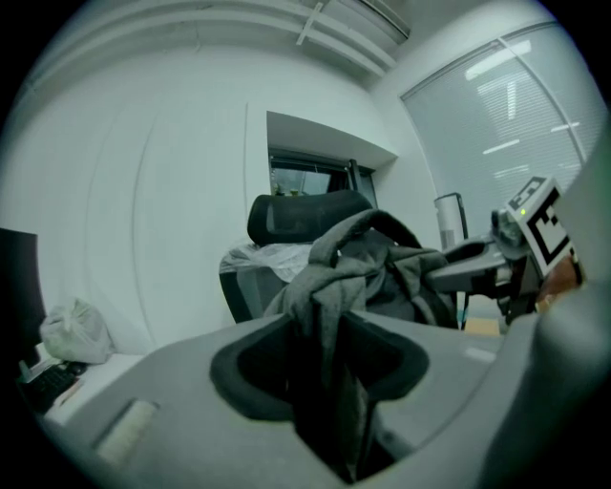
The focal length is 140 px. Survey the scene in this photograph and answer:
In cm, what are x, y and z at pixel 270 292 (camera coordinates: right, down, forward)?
(-10.4, 12.9, 35.9)

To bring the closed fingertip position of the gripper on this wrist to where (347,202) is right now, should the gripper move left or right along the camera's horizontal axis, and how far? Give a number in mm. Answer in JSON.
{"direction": "right", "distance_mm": 117}

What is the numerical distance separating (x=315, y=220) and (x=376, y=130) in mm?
1358

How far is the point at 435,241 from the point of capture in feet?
3.39

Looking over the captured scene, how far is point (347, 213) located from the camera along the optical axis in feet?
1.50

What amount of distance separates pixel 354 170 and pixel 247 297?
1361 millimetres

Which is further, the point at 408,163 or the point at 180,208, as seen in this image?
the point at 408,163

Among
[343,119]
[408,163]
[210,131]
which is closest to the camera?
[210,131]

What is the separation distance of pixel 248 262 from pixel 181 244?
0.34 metres

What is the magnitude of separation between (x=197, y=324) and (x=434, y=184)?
71.58 inches

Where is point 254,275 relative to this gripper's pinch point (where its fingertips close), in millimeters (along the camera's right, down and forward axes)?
(-153, 30, 244)

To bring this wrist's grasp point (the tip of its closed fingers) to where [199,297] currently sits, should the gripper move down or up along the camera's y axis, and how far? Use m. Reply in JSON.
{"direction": "down", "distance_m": 0.154}

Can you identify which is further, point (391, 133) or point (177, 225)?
point (391, 133)

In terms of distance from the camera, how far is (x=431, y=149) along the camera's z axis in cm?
94.0

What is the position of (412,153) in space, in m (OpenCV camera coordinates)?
(0.967, -0.852, 1.056)

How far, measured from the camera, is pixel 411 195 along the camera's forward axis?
1155 millimetres

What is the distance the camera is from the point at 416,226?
1.16 m

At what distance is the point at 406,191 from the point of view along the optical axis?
1.20 m

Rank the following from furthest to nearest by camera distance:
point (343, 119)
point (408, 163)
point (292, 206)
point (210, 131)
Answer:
1. point (408, 163)
2. point (343, 119)
3. point (210, 131)
4. point (292, 206)

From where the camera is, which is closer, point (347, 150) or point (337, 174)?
point (347, 150)

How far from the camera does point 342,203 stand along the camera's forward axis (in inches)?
18.16

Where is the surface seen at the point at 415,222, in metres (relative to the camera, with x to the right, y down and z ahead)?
(0.984, -0.200, 1.164)

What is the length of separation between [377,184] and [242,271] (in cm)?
161.5

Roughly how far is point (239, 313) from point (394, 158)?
174.2 centimetres

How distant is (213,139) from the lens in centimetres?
50.7

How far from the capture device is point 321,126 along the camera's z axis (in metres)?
0.83

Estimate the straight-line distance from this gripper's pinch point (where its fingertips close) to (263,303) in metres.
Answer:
0.29
